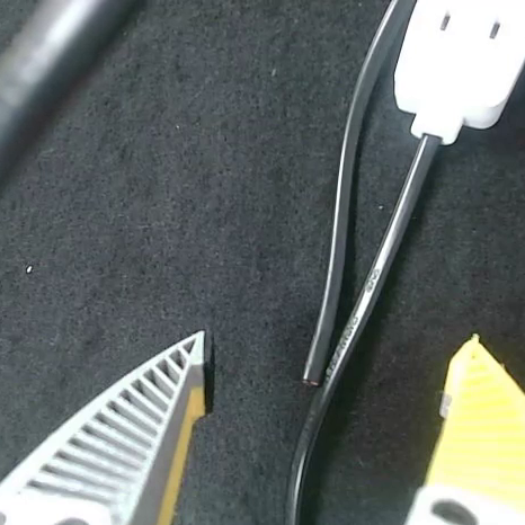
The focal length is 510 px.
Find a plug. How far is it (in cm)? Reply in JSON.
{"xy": [464, 50], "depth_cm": 12.4}
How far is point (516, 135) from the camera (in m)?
0.133
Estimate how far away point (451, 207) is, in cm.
13.5
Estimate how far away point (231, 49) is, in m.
0.162
